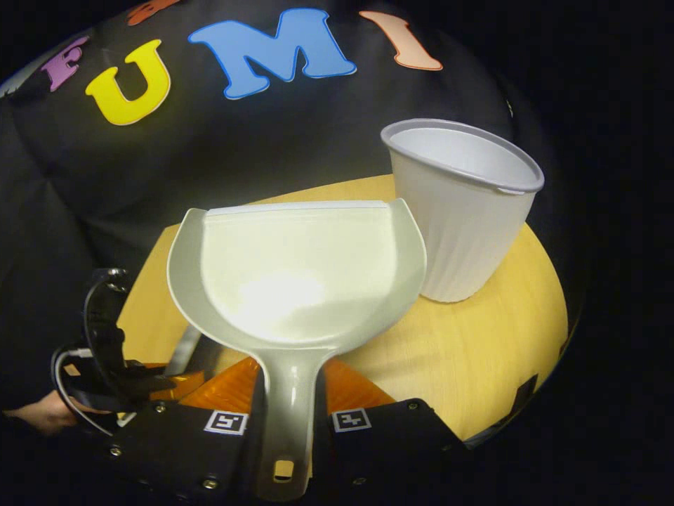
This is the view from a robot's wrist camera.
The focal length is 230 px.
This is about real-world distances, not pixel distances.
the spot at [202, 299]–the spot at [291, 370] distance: 9.4cm
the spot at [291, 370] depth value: 10.8cm
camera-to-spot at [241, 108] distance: 41.7cm
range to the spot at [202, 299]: 14.7cm
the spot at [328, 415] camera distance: 7.2cm
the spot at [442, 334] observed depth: 29.3cm
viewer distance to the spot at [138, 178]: 44.8cm
